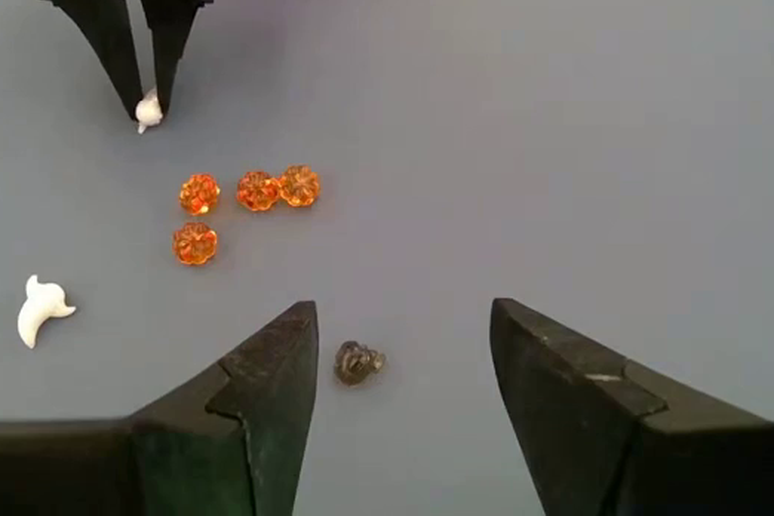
the orange translucent pumpkin bead located at column 196, row 236 forward distance from tips along the approach axis (inches) ... 5.7
the orange translucent pumpkin bead located at column 196, row 236 offset left or right of the gripper (inches) ... 3.7 to the left
